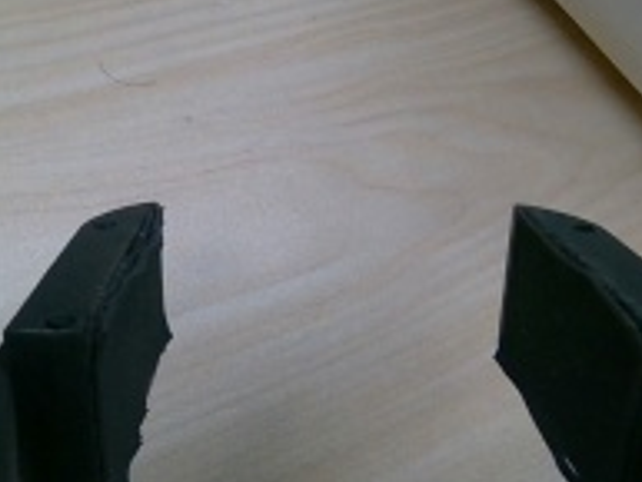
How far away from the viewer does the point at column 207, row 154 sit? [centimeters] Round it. Looks like 16 cm.
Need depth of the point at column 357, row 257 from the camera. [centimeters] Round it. Maybe 15 cm.
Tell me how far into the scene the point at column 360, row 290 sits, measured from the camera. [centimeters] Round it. Somewhere near 15 cm.
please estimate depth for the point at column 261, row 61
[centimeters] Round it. Roughly 17 cm.
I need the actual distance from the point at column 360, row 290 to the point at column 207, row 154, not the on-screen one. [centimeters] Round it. It's about 5 cm.
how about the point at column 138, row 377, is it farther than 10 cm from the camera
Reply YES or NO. NO
